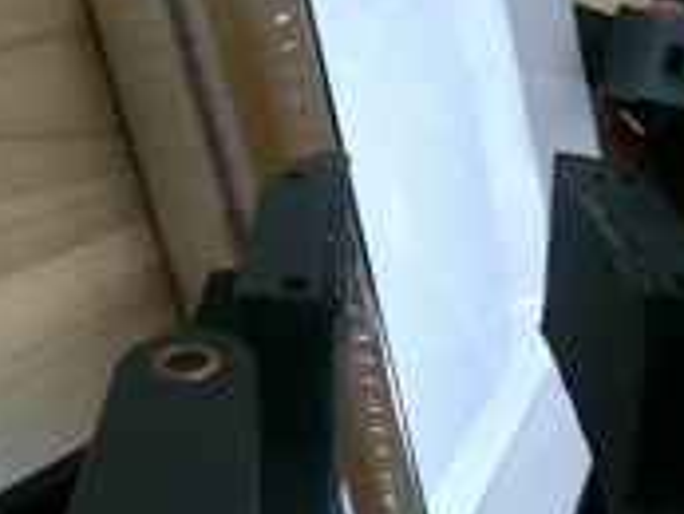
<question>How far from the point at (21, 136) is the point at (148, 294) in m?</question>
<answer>0.031 m</answer>
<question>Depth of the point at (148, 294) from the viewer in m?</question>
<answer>0.131 m</answer>
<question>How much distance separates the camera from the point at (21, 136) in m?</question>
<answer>0.113 m</answer>
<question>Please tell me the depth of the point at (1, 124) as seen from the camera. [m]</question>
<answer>0.111 m</answer>
